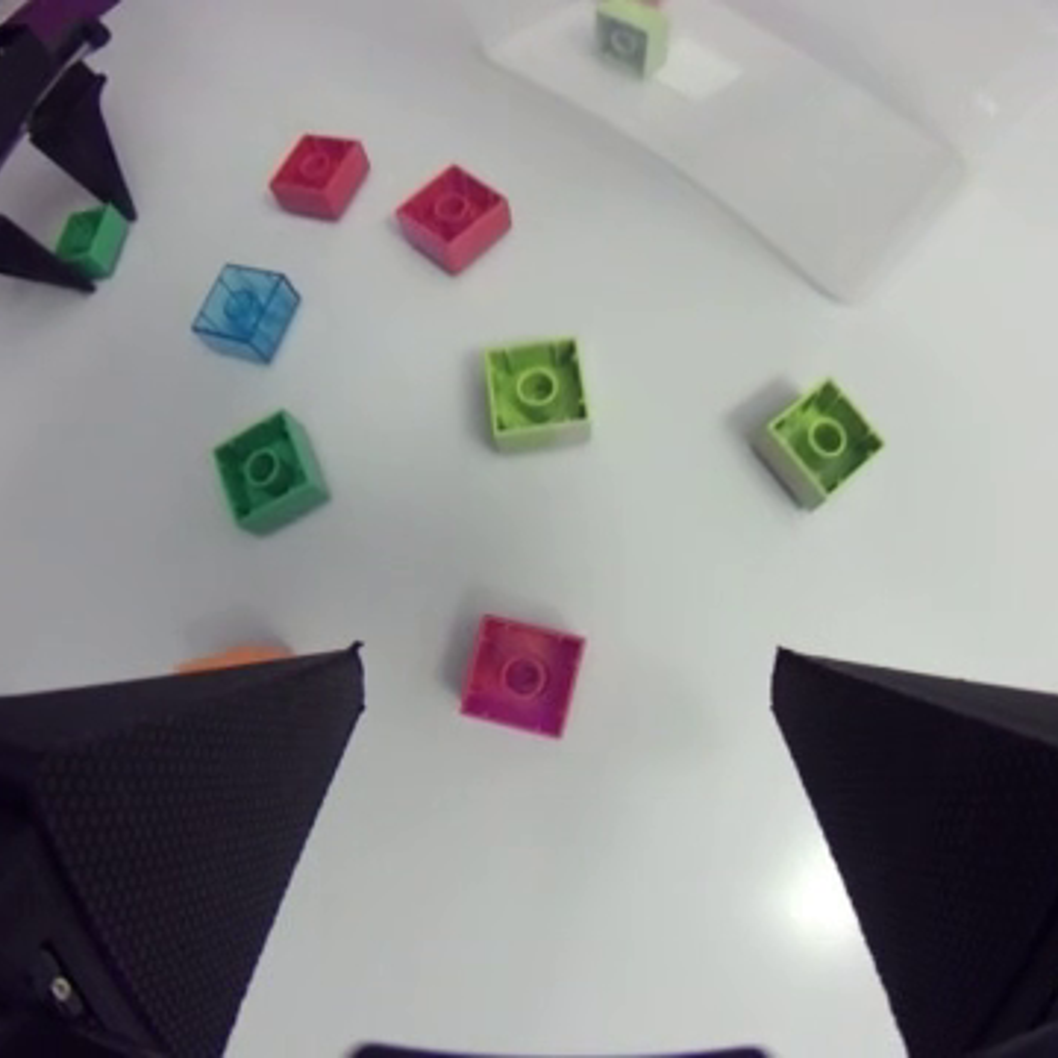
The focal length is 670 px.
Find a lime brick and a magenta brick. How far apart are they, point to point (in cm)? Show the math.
Lime brick: at (536, 389), depth ~ 22.4 cm
Magenta brick: at (521, 674), depth ~ 20.0 cm
Difference in the image plane ~ 9.1 cm
Depth difference = 22.4 - 20.0 = 2.4 cm
Distance = sqrt(difference in the image plane**2 + depth difference**2) = sqrt(9.1**2 + 2.4**2) = 9.4 cm
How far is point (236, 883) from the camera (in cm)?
6.1
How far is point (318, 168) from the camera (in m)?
0.253
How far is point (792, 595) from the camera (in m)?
0.219
